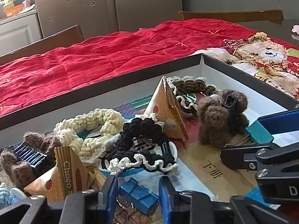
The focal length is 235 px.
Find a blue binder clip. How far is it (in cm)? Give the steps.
Position in the image: (137, 196)
Edges: (132, 204), (143, 186)
Size in the image = √((143 − 132)² + (204 − 186)²) = 21 px
Real size ≈ 1.5 cm
Distance from the camera = focal length × real size / size in the image = 235 × 1.5 / 21 = 16.8 cm
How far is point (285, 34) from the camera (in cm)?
54.6
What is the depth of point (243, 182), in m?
0.167
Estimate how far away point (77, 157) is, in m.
0.149
